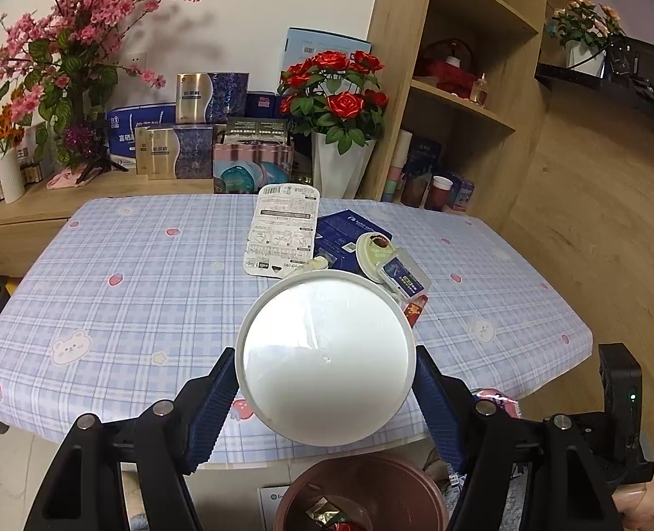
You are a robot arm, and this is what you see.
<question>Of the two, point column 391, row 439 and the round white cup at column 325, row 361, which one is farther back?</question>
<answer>point column 391, row 439</answer>
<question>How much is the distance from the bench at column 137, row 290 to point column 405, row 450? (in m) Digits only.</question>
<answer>0.776</answer>
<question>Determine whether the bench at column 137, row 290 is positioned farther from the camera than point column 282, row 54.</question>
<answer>nope</answer>
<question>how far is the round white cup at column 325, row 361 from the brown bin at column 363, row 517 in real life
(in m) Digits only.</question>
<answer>0.593</answer>
